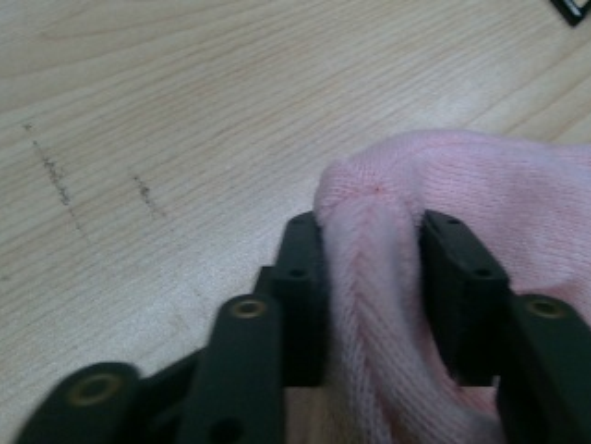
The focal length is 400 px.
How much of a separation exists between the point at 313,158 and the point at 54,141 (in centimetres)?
8.1

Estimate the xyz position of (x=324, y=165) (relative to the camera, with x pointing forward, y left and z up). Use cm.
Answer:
(13.1, -1.0, 1.8)

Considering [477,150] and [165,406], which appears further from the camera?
[477,150]

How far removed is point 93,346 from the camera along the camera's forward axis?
12.0 cm

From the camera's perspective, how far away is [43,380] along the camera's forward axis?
0.118 metres

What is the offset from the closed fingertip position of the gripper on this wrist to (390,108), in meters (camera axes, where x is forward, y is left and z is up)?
(0.022, -0.013, 0.046)

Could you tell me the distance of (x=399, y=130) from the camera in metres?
0.133

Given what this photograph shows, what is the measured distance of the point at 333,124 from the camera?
133 millimetres

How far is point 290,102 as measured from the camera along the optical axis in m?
0.135

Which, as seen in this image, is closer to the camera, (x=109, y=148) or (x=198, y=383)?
(x=198, y=383)

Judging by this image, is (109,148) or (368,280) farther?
(109,148)

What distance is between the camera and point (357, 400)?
0.076 m

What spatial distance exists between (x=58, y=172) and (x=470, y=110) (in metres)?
0.136

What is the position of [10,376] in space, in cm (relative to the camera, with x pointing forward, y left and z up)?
(11.8, 7.9, -4.3)

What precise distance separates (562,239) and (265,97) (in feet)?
0.327

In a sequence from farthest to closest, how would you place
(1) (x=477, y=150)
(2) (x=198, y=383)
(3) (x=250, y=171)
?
1. (3) (x=250, y=171)
2. (1) (x=477, y=150)
3. (2) (x=198, y=383)

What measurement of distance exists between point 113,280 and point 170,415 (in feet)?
0.234

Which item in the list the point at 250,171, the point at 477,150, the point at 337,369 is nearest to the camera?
the point at 337,369

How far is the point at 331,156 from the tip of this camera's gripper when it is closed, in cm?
3.6

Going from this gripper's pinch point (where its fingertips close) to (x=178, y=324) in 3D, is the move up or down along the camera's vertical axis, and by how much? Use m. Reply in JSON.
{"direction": "down", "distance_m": 0.023}

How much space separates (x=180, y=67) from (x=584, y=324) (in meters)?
0.133

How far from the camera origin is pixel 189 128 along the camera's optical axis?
133mm

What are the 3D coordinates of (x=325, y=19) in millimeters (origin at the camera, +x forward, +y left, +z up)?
(141, -11, 72)

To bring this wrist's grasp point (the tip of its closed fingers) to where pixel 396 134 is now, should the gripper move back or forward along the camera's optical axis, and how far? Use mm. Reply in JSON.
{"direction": "forward", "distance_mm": 20}

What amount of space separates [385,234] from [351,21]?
0.090m

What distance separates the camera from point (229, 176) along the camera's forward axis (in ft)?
0.426

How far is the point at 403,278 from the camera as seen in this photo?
0.089 metres
